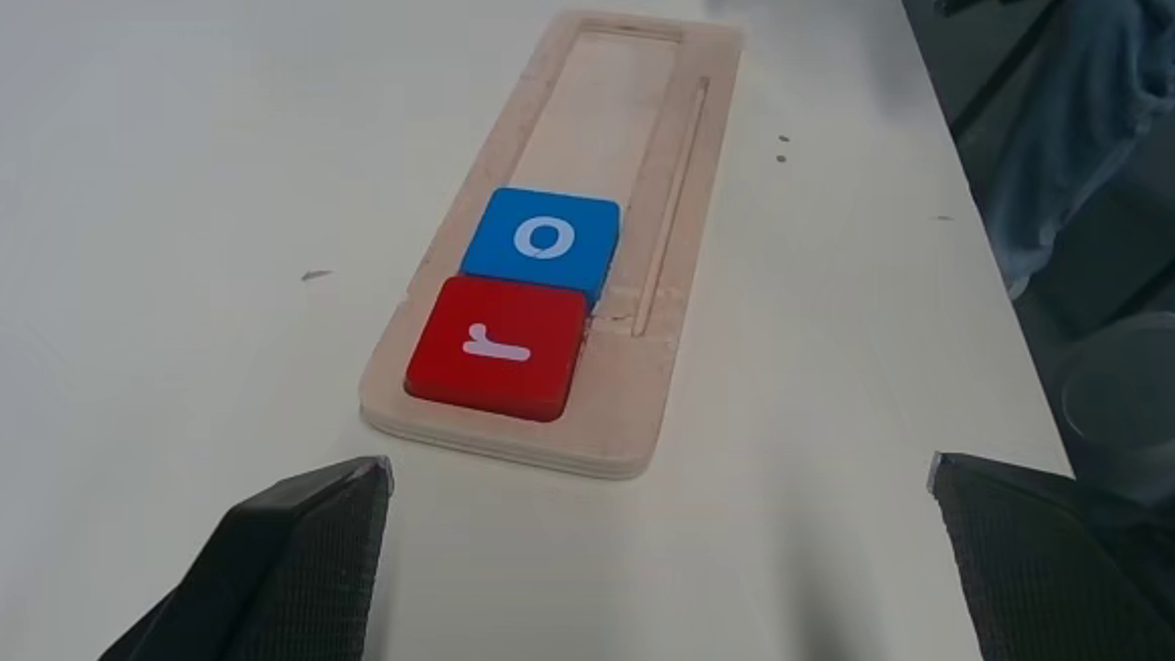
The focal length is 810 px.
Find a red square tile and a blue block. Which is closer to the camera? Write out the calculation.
Red square tile: at (498, 350), depth ≈ 16.0 cm
Blue block: at (543, 239), depth ≈ 18.2 cm
Compare the depths: 16.0 < 18.2
Closer: red square tile
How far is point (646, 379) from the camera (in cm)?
16.7
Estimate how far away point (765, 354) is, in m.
0.181
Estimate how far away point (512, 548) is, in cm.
15.0
